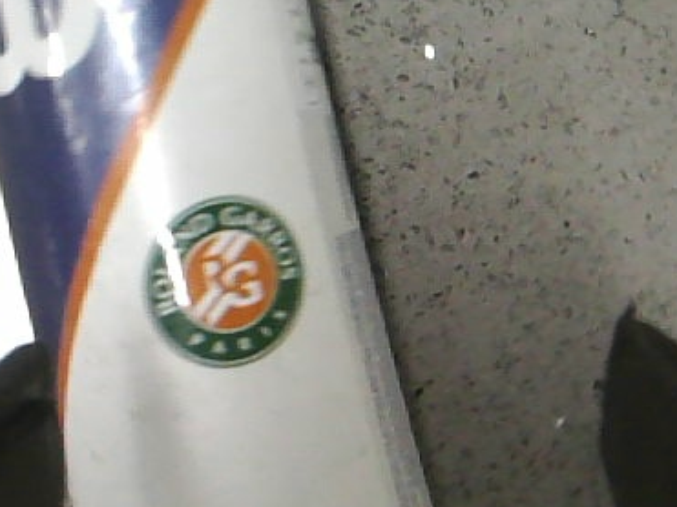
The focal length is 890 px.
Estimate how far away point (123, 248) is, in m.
0.153
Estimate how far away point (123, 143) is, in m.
0.152
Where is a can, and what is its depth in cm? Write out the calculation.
Pixel: (241, 456)
Endpoints: (17, 254), (343, 174)
Apparent size = √((343 − 17)² + (254 − 174)²) = 336 px
True size ≈ 6.1 cm
Depth = focal length × true size / apparent size = 890 × 6.1 / 336 = 16.2 cm
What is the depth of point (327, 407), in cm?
15.9
